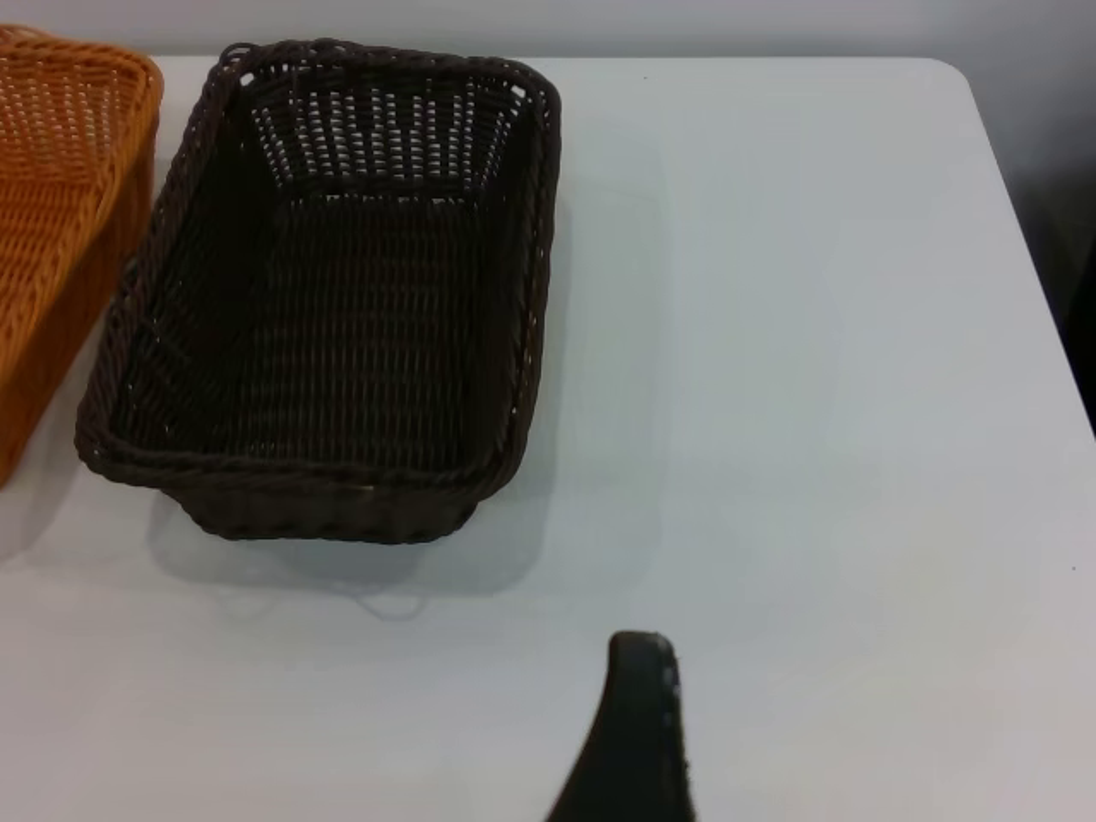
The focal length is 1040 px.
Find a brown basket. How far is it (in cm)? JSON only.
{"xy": [317, 369], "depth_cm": 57.8}
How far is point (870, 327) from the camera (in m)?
0.577
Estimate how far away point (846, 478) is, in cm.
52.8
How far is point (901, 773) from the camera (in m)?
0.454
